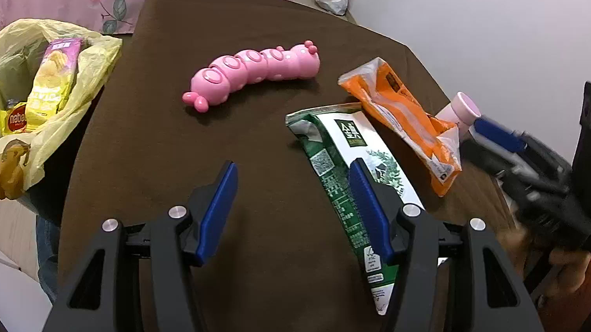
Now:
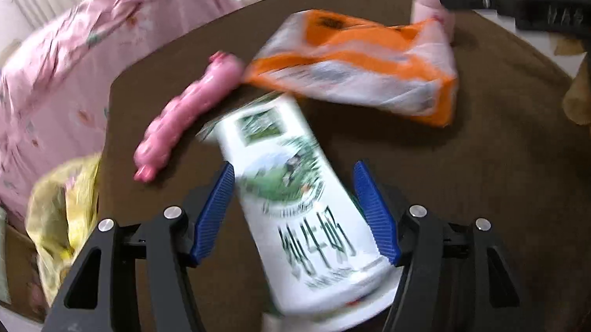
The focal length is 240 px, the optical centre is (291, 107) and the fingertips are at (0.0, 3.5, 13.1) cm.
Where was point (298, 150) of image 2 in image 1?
[382, 161]
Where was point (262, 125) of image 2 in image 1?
[354, 133]
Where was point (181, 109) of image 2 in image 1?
[258, 66]
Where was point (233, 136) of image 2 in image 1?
[336, 132]
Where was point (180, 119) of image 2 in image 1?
[251, 74]
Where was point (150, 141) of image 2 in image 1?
[217, 74]
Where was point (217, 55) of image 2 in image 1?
[308, 45]
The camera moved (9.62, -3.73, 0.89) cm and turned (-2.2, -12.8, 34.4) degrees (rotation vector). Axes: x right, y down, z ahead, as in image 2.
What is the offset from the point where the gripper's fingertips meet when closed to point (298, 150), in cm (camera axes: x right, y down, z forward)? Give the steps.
Same point in image 1: (382, 161)
Lens distortion: small
With the camera's turn undone = (382, 161) rotated by (2.2, 12.8, -34.4) degrees = (461, 73)
Parallax in x = 461 - 298 = 163 px
Pixels from centre = 461 - 291 = 170 px
Depth = (focal length · move right - pixels from centre · move ahead) / parallax = (240 · 9.62 - 170 · 0.89) / 163 = (2308.8 - 151.3) / 163 = 2157.5 / 163 = 13.2 cm
Right of the camera = (x - centre x) · depth / focal length = (298 - 291) · 13.2 / 240 = 0.4 cm
Down from the camera = (y - centre y) · depth / focal length = (150 - 107) · 13.2 / 240 = 2.4 cm
Offset = (right, down, depth) - fingertips = (0.4, 2.4, 13.2) - (0.0, 3.5, 13.1) = (0.4, -1.1, 0.1) cm
Is that point where the fingertips would close? maybe
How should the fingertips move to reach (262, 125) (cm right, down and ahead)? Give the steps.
Same point in image 1: (354, 133)
Lens distortion: small
With the camera's turn undone = (354, 133) rotated by (2.2, 12.8, -34.4) degrees = (414, 66)
Parallax in x = 414 - 262 = 152 px
Pixels from centre = 414 - 291 = 123 px
Depth = (focal length · move right - pixels from centre · move ahead) / parallax = (240 · 9.62 - 123 · 0.89) / 152 = (2308.8 - 109.47) / 152 = 2199.33 / 152 = 14.5 cm
Right of the camera = (x - centre x) · depth / focal length = (262 - 291) · 14.5 / 240 = -1.8 cm
Down from the camera = (y - centre y) · depth / focal length = (125 - 107) · 14.5 / 240 = 1.1 cm
Offset = (right, down, depth) - fingertips = (-1.8, 1.1, 14.5) - (0.0, 3.5, 13.1) = (-1.8, -2.4, 1.4) cm
Is that point where the fingertips would close? no
